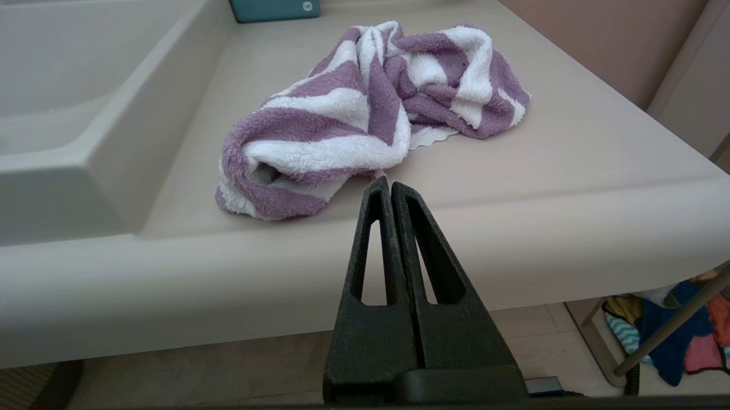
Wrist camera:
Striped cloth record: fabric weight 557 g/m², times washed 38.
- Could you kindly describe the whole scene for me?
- A crumpled purple and white striped towel lies on a pale countertop beside a basin, with part of a teal object behind it. A dark gripper points towards the towel from the bottom of the view. Some colourful fabric can be seen at the lower right, below the counter.
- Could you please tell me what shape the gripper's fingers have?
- Long, tapering wedges
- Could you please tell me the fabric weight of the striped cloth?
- The fabric weight of the striped cloth is 557 g/m².
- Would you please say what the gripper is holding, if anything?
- Nothing; its fingers are closed
- Say the depth of the towel located at (x=365, y=114). I need it in cm. Answer in a sentence.
- Its depth is about 22.4 cm.
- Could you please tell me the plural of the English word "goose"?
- Geese
